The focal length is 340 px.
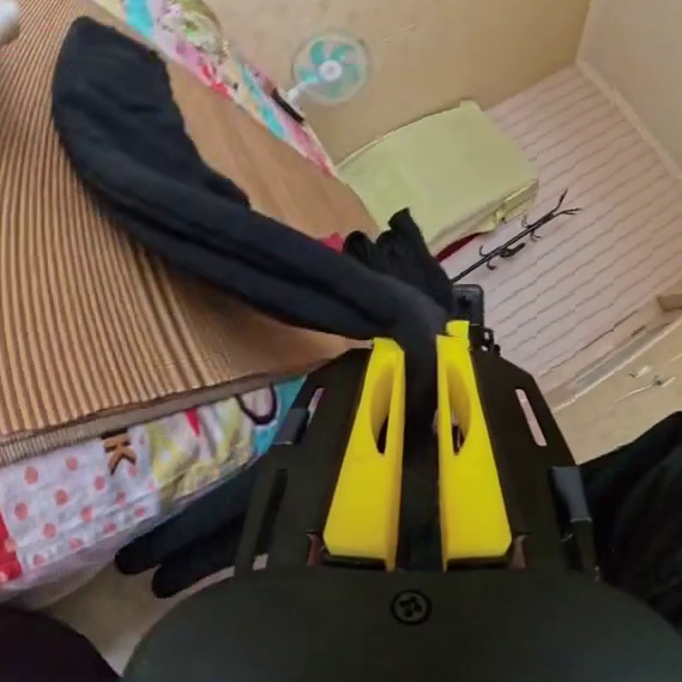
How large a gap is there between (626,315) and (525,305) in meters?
1.00

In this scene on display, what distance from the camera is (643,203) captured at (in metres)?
2.18

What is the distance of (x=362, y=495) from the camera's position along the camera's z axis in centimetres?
7.1

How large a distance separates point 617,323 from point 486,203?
65.63 inches

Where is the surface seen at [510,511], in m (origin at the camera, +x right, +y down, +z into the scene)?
(0.035, 0.037, 0.061)

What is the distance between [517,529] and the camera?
2.26 inches

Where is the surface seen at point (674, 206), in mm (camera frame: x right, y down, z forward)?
(3160, -1397, 2051)

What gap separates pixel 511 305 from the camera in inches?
107.22

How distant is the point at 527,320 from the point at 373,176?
1.82m

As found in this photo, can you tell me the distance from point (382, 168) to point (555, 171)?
165.9cm

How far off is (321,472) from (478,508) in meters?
0.04

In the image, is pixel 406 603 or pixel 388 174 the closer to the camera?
pixel 406 603

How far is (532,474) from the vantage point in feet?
0.22

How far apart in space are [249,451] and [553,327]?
2.97 m

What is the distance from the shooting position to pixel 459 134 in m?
2.33

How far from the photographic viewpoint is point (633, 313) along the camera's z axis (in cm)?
227.9

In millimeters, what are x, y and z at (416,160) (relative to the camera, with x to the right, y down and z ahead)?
(534, -1439, 2416)

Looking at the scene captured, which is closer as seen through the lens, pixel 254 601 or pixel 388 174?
pixel 254 601

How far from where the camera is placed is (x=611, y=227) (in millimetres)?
2323

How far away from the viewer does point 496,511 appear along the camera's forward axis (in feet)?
0.20
